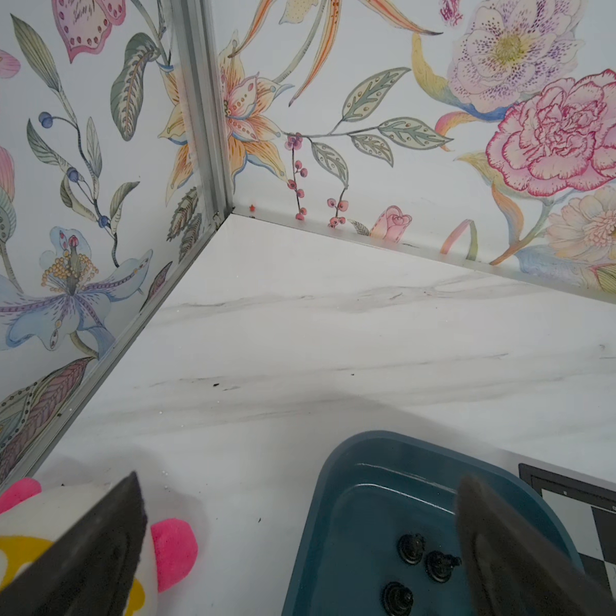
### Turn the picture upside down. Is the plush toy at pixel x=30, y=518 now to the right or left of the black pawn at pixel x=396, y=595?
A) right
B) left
A)

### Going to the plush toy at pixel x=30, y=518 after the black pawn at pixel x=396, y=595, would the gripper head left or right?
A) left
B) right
A)

